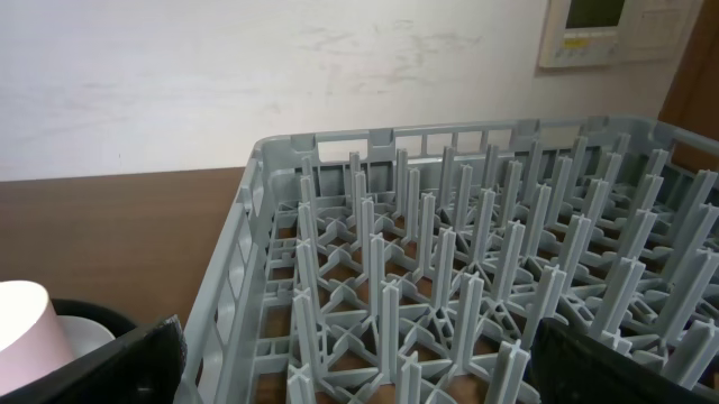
What is the Euclidean distance between the spot at 569,80 and the spot at 148,182? Give it in inches. A rough figure will do. Digits only.
28
the camera and the spot at 249,164 less than 10 inches apart? Answer yes or no.
no
The spot at 148,182 or the spot at 502,290: which one is farther away from the camera?
spot at 148,182
How far into the scene is the spot at 569,80, counting from the camera? Give it in inches. A rough figure will do. Digits only.
23
